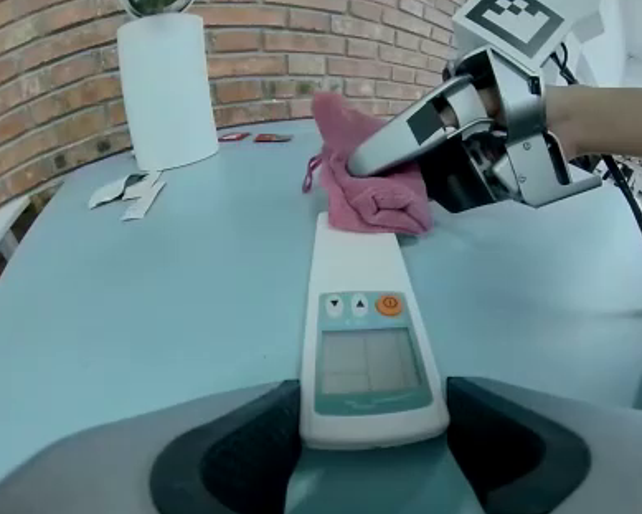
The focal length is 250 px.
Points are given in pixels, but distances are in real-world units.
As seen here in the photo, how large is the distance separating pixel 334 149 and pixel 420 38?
2.862ft

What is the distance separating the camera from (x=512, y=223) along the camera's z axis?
205 millimetres

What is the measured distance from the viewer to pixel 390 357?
94mm

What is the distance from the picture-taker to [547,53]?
0.280 ft

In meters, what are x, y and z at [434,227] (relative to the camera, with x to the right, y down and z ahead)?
(0.100, -0.027, 0.204)

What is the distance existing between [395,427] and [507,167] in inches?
6.70

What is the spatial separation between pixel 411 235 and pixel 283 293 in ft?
0.372

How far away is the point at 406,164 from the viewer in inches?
6.93

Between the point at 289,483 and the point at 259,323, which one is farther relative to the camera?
the point at 259,323

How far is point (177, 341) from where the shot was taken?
13.0cm

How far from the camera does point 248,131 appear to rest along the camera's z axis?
53.4 cm

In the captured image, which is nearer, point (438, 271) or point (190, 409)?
point (190, 409)

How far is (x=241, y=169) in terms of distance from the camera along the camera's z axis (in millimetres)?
333

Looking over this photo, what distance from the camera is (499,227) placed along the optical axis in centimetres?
20.2

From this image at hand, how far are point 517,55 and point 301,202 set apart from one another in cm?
21.2

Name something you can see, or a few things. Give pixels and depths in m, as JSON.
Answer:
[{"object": "white remote control", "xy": [365, 339], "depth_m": 0.101}]

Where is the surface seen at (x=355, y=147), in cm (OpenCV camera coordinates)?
(2.5, -8.4, 18.2)

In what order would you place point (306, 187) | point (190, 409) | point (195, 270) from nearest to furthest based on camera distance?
point (190, 409) < point (195, 270) < point (306, 187)
